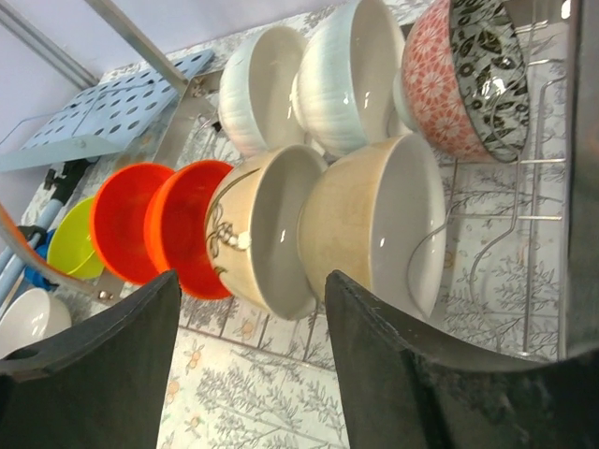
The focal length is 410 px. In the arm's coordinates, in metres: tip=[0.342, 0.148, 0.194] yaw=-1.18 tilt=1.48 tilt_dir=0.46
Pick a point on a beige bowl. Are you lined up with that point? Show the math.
Beige bowl: pixel (262, 192)
Going straight down, the gripper lands at: (398, 380)
Offset right in the image ≈ -0.021 m
Offset up in the image ≈ 0.079 m
Image right, in the arm's axes = (cos(yaw), sin(yaw)) = (cos(-1.18), sin(-1.18)) = (0.381, -0.925)
Image up, in the arm's axes = (-sin(yaw), cos(yaw)) = (0.925, 0.381)
Move = offset right × image right + offset up × image up = -0.021 × (0.381, -0.925) + 0.079 × (0.925, 0.381) = (0.065, 0.050) m
New position = tip + move = (0.342, 0.148) + (0.065, 0.050) = (0.407, 0.198) m
Length of the move = √(0.065² + 0.050²) = 0.082 m
Lined up (within 0.02 m)? 0.082 ≥ 0.02, so no
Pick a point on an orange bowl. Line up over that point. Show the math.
Orange bowl: pixel (179, 203)
Going straight down, the gripper lands at: (398, 380)
Offset right in the image ≈ -0.111 m
Offset up in the image ≈ 0.122 m
Image right, in the arm's axes = (cos(yaw), sin(yaw)) = (cos(-1.18), sin(-1.18)) = (0.381, -0.925)
Image up, in the arm's axes = (-sin(yaw), cos(yaw)) = (0.925, 0.381)
Move = offset right × image right + offset up × image up = -0.111 × (0.381, -0.925) + 0.122 × (0.925, 0.381) = (0.071, 0.149) m
New position = tip + move = (0.342, 0.148) + (0.071, 0.149) = (0.413, 0.297) m
Length of the move = √(0.071² + 0.149²) = 0.165 m
Already lined up (within 0.02 m)? 0.165 ≥ 0.02, so no
